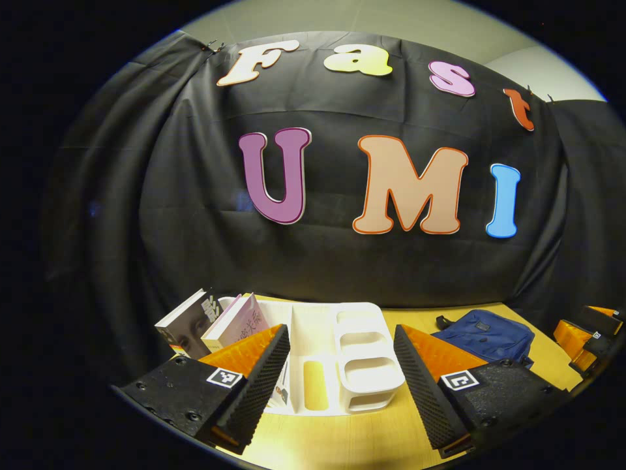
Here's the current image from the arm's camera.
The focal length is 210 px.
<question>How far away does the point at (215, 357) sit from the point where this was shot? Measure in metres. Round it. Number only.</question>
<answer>0.09</answer>
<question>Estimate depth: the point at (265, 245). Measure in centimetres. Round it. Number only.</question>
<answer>67</answer>
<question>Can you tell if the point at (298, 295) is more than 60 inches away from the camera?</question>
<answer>nope</answer>
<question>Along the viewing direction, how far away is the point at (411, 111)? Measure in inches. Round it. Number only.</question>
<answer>18</answer>
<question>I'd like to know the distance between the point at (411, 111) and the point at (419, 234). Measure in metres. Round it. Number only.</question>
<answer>0.42</answer>
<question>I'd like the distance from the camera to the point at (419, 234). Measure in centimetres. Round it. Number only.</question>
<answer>55</answer>
